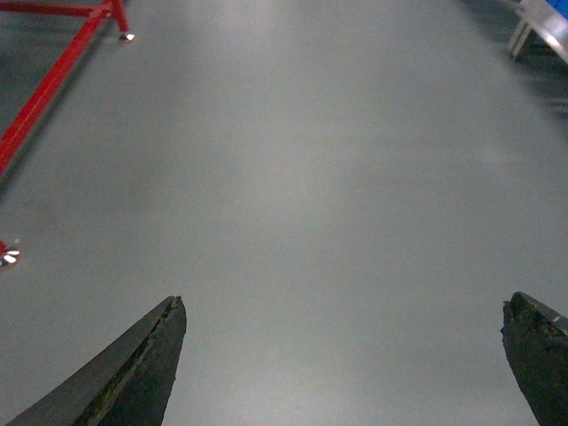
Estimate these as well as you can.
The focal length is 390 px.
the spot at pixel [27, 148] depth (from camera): 57 inches
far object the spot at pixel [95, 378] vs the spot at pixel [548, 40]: the spot at pixel [548, 40]
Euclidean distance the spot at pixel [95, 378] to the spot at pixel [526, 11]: 93 inches
